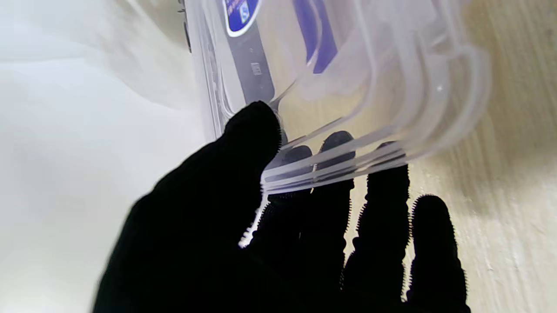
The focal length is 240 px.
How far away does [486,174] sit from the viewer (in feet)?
0.40

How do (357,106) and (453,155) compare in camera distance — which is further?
(357,106)

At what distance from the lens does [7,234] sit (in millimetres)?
319

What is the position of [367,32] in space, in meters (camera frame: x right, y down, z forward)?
(0.058, -0.087, 0.164)

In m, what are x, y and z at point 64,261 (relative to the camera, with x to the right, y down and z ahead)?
(-0.322, 0.153, 0.345)

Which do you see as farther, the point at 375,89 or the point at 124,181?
the point at 124,181

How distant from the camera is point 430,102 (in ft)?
0.45

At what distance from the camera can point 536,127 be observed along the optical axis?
0.10 m

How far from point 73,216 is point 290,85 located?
0.37 meters

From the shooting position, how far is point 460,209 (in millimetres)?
137

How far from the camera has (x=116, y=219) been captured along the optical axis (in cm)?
36.9

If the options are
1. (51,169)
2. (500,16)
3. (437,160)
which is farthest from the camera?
(51,169)

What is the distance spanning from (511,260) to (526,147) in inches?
2.27

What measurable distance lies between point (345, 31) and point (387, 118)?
0.07 metres

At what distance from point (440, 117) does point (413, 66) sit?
0.112ft

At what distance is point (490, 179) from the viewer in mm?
120

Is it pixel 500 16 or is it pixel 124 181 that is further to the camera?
pixel 124 181

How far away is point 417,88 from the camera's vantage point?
5.58 inches

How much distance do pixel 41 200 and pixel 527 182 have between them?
20.21 inches

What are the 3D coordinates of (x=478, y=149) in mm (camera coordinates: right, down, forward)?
(101, -4, 123)

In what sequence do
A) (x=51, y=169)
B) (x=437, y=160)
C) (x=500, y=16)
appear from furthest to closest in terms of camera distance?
(x=51, y=169)
(x=437, y=160)
(x=500, y=16)

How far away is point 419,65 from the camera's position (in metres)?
0.14

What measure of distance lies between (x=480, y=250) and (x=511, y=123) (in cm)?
7.2
